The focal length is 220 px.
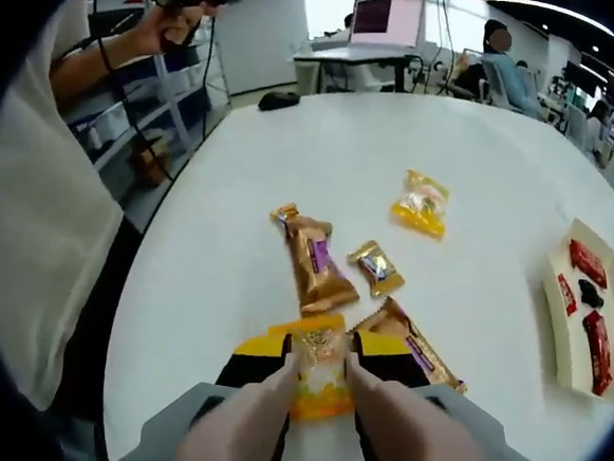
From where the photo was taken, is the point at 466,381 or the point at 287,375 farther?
the point at 466,381

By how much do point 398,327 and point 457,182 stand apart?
0.625 ft

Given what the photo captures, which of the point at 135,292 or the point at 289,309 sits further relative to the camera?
the point at 135,292

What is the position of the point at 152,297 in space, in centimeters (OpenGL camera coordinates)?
(-14.9, -6.3, -17.0)

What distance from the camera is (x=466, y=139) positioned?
11.22 inches

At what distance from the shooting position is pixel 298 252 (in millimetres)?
164

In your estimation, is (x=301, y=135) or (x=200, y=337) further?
(x=301, y=135)

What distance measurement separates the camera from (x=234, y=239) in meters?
0.203

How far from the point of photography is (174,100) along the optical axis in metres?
1.491

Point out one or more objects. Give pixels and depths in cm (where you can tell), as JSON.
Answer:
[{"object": "yellow translucent packet", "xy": [422, 203], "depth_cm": 18.0}, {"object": "shallow cream hexagonal tray", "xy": [564, 333]}, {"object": "small gold foil candy", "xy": [374, 266], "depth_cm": 15.8}, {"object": "long bronze foil bar", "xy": [315, 262], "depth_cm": 15.3}]

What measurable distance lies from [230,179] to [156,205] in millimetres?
1537

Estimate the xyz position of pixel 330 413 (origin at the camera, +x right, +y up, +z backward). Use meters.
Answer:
(0.010, -0.095, -0.087)

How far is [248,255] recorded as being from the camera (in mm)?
188

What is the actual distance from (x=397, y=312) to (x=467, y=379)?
0.073 m

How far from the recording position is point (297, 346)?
0.368 feet

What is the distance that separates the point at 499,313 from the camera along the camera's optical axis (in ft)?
0.376

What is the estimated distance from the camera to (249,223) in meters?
0.213

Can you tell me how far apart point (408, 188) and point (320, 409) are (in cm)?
20.6
